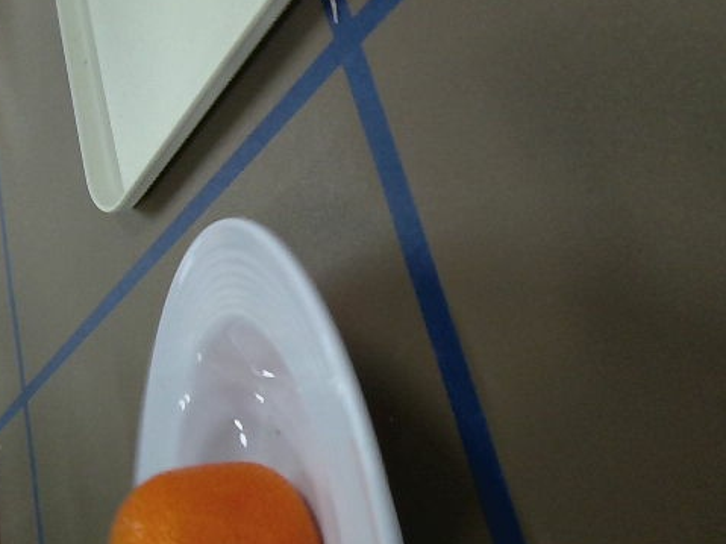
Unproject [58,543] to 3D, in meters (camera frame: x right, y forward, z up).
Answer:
(-0.202, 0.448, -0.180)

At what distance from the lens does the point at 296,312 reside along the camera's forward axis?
0.186 m

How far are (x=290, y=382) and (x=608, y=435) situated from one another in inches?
3.57

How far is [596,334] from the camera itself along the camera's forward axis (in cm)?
16.7

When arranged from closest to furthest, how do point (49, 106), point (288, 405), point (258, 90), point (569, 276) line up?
point (569, 276)
point (288, 405)
point (258, 90)
point (49, 106)

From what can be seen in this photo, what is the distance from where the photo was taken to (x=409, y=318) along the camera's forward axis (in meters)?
0.210

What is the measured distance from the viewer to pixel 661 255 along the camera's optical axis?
15.6cm

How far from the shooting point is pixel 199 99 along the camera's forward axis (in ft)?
0.921

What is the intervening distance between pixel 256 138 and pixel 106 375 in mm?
189

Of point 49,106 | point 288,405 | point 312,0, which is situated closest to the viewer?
point 288,405

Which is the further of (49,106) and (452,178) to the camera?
(49,106)

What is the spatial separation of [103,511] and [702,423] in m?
0.342

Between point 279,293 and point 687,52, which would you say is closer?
point 687,52

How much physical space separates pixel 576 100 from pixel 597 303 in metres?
0.049

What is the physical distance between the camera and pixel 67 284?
43.6 cm

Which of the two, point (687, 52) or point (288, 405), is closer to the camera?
point (687, 52)

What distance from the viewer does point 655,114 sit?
0.158 metres

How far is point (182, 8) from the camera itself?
316 mm

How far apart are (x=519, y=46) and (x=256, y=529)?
0.472 feet

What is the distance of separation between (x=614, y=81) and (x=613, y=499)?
9.5 cm

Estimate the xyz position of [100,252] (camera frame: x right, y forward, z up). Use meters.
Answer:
(-0.151, 0.395, 0.011)

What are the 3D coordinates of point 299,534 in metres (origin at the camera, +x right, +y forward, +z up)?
(-0.018, 0.191, -0.072)

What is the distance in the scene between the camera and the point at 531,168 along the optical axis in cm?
18.1
